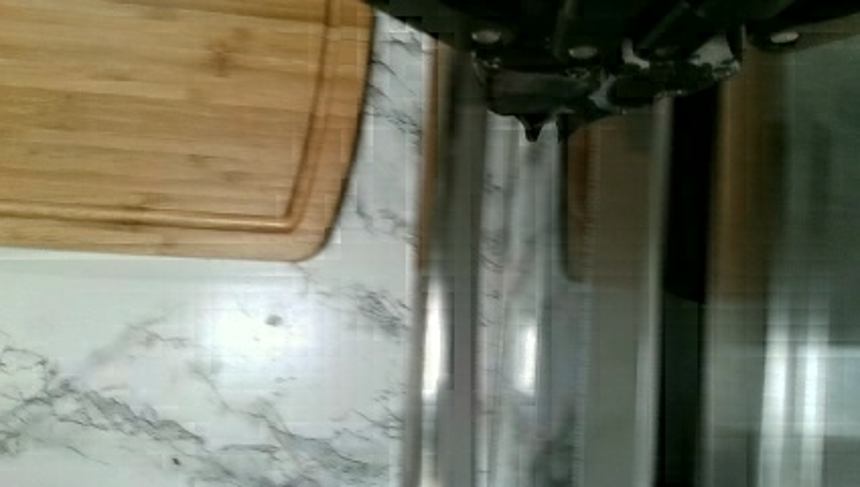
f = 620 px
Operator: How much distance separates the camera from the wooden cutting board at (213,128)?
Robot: 0.338 m
